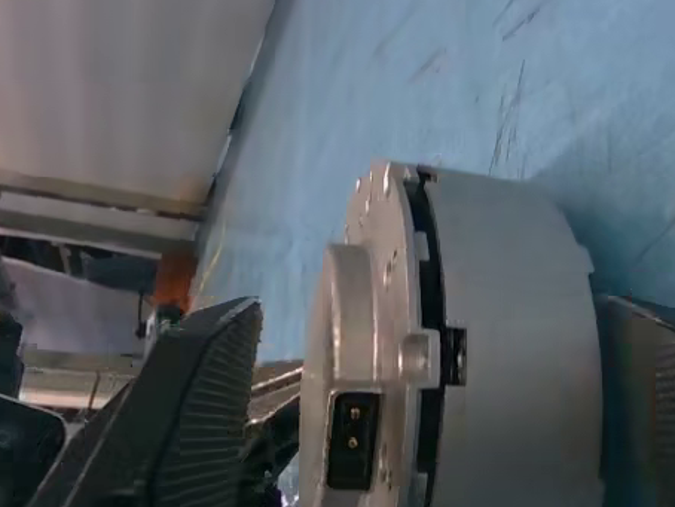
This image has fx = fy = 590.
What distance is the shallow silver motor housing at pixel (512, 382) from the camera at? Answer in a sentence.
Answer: In camera coordinates, the shallow silver motor housing at pixel (512, 382) has a depth of 0.089 m.
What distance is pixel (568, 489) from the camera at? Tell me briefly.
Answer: In camera coordinates, pixel (568, 489) has a depth of 0.089 m.
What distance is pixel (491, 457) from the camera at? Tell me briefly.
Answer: In camera coordinates, pixel (491, 457) has a depth of 0.087 m.
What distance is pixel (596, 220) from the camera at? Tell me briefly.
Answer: In camera coordinates, pixel (596, 220) has a depth of 0.119 m.
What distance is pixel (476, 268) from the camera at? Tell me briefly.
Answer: In camera coordinates, pixel (476, 268) has a depth of 0.099 m.
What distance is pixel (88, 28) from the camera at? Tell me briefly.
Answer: In camera coordinates, pixel (88, 28) has a depth of 0.802 m.
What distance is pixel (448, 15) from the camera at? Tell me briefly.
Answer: The depth of pixel (448, 15) is 0.210 m.
